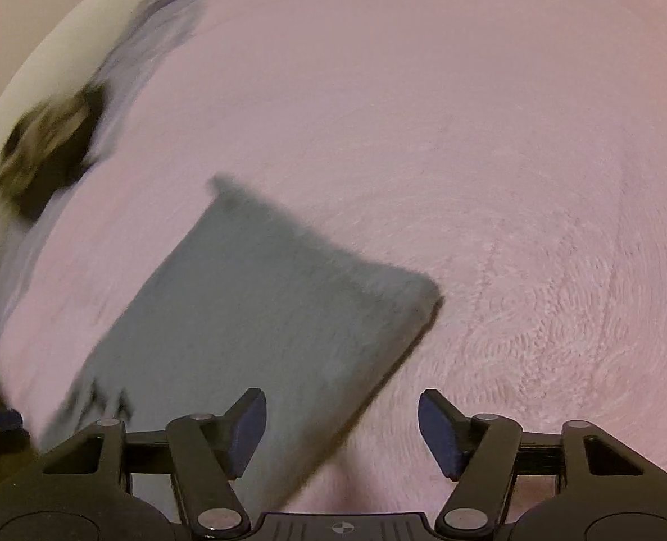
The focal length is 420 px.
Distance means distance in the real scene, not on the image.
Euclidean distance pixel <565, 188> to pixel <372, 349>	148 mm
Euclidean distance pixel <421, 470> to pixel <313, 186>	219 mm
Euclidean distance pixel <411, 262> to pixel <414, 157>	86 mm
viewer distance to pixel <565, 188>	216 mm
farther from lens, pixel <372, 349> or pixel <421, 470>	pixel <372, 349>
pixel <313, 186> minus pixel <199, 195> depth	-84 mm
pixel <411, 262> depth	243 mm
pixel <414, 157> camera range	284 mm
